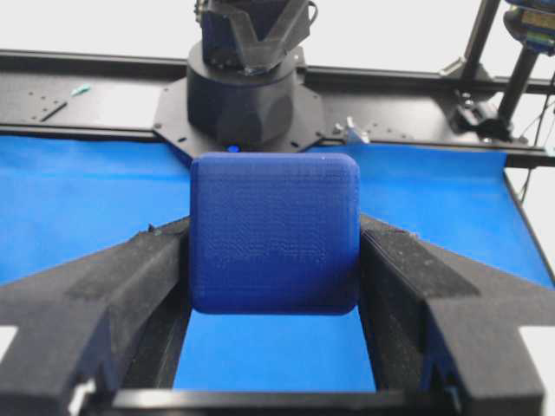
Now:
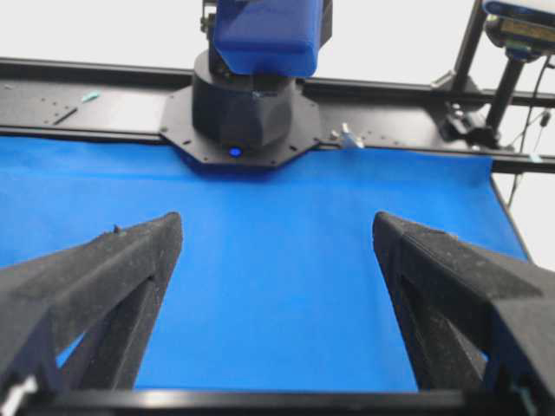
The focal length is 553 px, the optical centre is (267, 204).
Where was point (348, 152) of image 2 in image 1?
[352, 147]
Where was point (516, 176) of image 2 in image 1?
[530, 171]
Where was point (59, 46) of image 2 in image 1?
[48, 35]
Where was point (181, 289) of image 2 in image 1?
hidden
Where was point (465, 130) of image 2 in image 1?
[476, 121]
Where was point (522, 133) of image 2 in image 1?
[536, 123]
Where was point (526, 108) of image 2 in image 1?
[542, 97]
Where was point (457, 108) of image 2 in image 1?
[467, 98]
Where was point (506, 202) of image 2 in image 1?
[520, 199]
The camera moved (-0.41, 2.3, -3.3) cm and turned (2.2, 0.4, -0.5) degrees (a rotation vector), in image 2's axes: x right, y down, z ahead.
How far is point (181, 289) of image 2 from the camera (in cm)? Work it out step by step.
Match in image 1: hidden, so can't triangulate
Estimated depth ≈ 50.5 cm
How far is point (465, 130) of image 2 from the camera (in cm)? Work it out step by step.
Match in image 1: (476, 121)
Lens distortion: small
With the camera's turn undone = (476, 121) rotated by (-2.2, -0.4, 0.5) degrees = (471, 145)
Shift in y = 145 - 130 = 15 px
Pixels from centre = 145 - 204 = -59 px
Depth = (focal length · move down - pixels from centre · move ahead) / shift = (553 · 2.3 - (-59) · (-3.3)) / 15 = (1271.9 - 194.7) / 15 = 1077.2 / 15 = 71.8 cm
